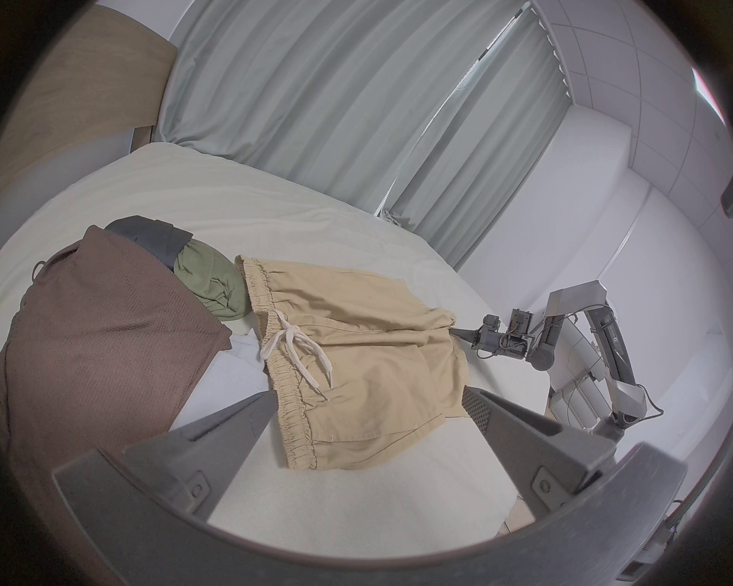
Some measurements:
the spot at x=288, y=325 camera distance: 228mm
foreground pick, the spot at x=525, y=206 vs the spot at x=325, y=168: the spot at x=325, y=168
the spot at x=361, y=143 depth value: 990mm
